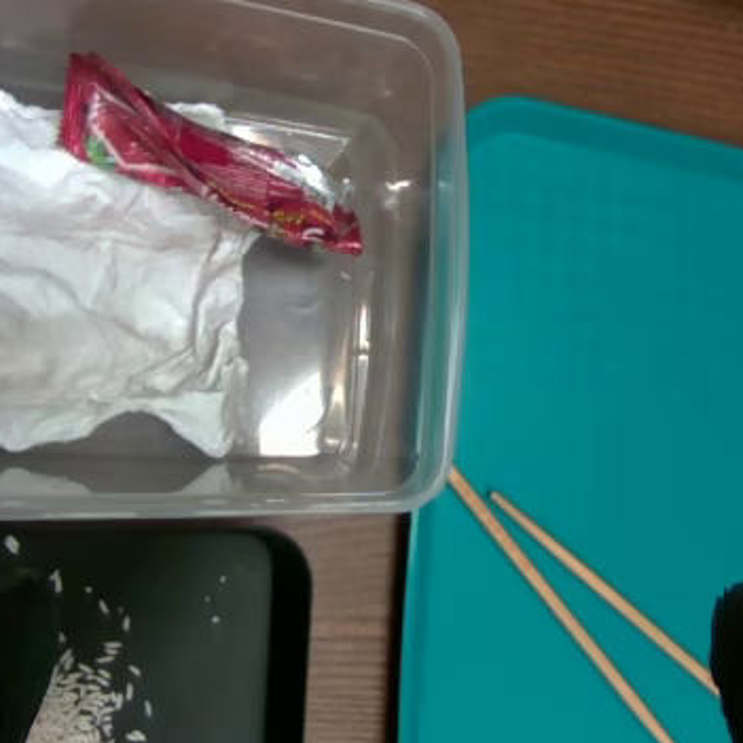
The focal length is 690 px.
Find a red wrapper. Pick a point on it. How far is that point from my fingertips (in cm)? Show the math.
Where the fingertips would meet: at (381, 610), depth ≈ 9.5 cm
Red wrapper: at (123, 132), depth ≈ 28.2 cm
Ahead = object depth - fingertip depth = 28.2 - 9.5 = 18.7 cm
Right of the fingertips ≈ -10.8 cm
Down from the fingertips ≈ -13.0 cm
Distance = sqrt(ahead^2 + right^2 + down^2) = sqrt(18.7^2 + (-10.8)^2 + (-13.0)^2) = 25.2 cm
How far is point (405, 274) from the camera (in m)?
0.345
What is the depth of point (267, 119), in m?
0.331
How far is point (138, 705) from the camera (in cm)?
29.9
